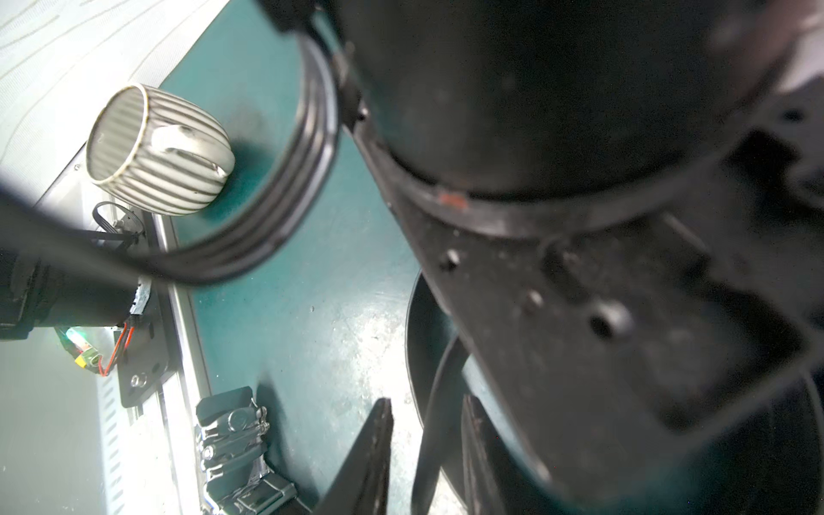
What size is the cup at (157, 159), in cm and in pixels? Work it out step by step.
Physical span: about 9.7 cm
Edges: (138, 207), (183, 98)
Span in pixels = sqrt((183 - 138)^2 + (207 - 98)^2) = 118 px
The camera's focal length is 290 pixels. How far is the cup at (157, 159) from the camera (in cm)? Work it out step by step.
Distance from the camera = focal length * physical span / span in pixels = 290 * 9.7 / 118 = 23.8 cm
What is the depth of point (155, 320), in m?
0.277
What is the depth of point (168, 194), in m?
0.255
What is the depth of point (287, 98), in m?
0.294
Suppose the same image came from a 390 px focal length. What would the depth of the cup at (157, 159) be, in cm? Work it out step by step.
Distance from the camera = focal length * physical span / span in pixels = 390 * 9.7 / 118 = 32.1 cm
